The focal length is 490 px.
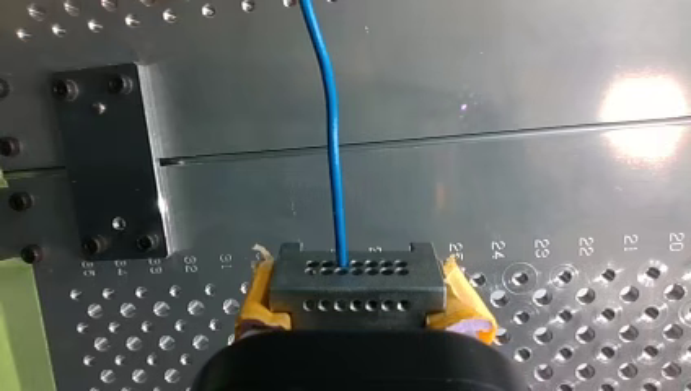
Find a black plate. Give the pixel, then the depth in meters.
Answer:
[105, 163], 0.254 meters

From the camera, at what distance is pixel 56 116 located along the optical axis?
10.08 inches

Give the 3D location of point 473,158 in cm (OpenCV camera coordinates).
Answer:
(6.0, -2.4, 23.3)

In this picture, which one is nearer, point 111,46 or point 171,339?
point 111,46

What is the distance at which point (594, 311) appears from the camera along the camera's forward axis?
0.240 m

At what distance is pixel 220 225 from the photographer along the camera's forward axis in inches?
10.12

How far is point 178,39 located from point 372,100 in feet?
0.326

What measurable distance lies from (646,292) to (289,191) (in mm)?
179

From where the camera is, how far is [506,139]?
22.9 cm

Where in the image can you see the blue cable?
(330, 123)

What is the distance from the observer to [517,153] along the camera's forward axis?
0.754ft

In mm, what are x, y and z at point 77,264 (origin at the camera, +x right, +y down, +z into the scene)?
(-150, 31, 273)

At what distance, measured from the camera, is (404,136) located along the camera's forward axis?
0.771 ft

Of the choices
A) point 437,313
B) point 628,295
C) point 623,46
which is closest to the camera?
point 437,313

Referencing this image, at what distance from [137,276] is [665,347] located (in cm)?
27.2

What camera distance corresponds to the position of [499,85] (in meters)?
0.225

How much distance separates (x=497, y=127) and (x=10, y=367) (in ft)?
1.011

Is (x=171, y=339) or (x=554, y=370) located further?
(x=171, y=339)

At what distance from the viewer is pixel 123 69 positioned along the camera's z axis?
24.2cm
